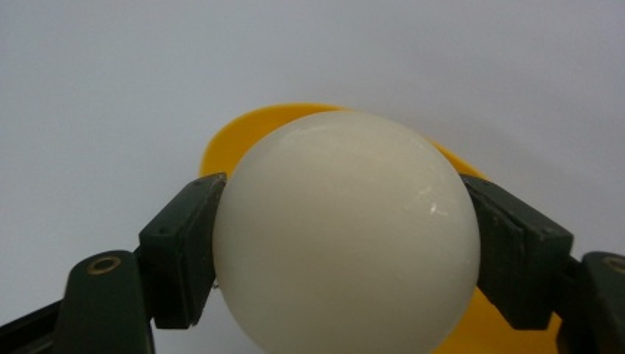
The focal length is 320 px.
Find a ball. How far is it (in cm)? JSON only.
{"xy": [345, 235], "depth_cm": 7.3}
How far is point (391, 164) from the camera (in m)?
0.075
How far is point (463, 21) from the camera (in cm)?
16.5
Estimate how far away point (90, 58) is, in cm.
21.6
